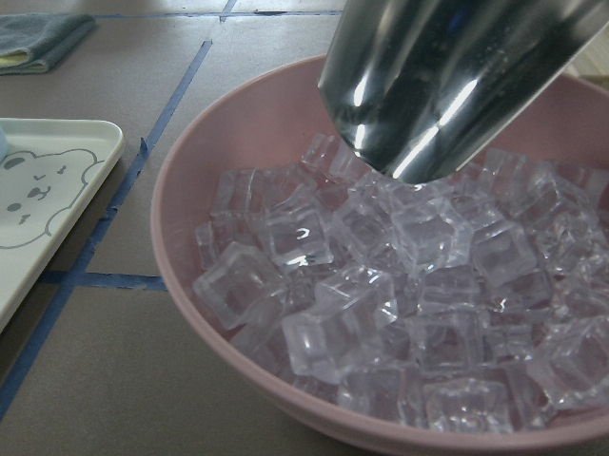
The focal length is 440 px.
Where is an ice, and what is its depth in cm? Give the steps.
Location: (242, 279)
Endpoints: (209, 305), (266, 259)
Span in the image = sqrt((266 - 209)^2 + (305 - 259)^2) = 73 px
Real span ≈ 2.9 cm
Depth = focal length * real span / span in the image = 440 * 2.9 / 73 = 17.5 cm
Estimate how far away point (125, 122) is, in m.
0.381
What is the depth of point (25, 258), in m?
0.275
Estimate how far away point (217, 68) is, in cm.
43.9
